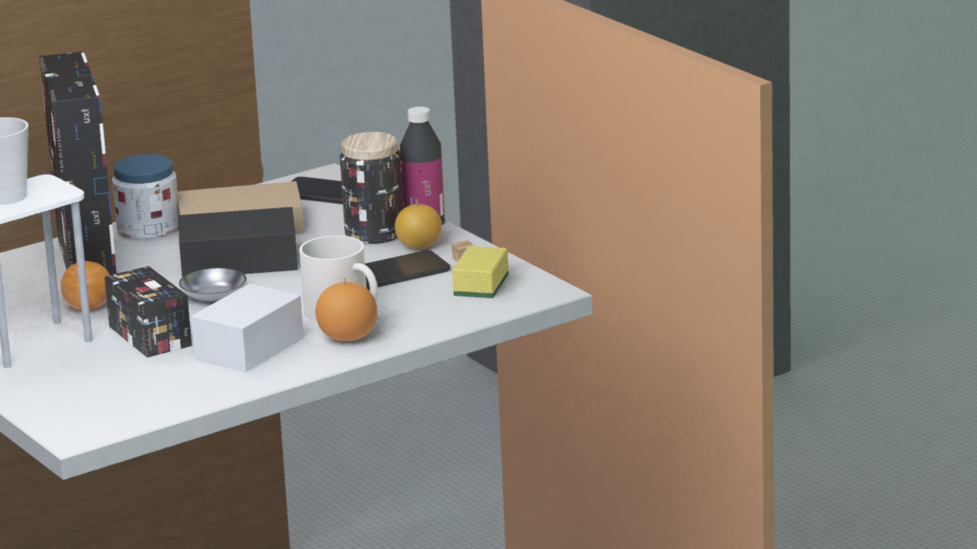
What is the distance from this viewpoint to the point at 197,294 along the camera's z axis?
4.07 meters

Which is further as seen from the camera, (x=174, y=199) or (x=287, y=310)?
(x=174, y=199)

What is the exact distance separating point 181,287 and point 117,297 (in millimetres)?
133

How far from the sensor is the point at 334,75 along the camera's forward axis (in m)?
7.30

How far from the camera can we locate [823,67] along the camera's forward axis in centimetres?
721.4

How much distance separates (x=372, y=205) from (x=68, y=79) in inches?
17.75

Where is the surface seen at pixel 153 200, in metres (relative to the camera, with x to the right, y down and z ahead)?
(-0.467, -0.102, 4.282)

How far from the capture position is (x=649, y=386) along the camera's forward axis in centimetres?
451.8

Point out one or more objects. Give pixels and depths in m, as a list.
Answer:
- mug (332, 268): 3.980 m

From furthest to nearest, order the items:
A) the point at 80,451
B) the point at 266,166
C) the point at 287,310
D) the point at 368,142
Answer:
the point at 266,166 > the point at 368,142 > the point at 287,310 > the point at 80,451

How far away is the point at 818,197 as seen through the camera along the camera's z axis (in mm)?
6447

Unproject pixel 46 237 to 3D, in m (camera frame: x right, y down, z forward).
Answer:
(-0.575, -0.048, 3.999)

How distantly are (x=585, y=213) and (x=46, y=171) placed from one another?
80.2 centimetres

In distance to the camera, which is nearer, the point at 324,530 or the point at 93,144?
the point at 93,144

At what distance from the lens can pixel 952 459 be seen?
528.2 cm

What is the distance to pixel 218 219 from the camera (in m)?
4.22

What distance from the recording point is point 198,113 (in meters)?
4.69

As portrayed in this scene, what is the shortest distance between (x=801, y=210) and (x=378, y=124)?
109.5cm
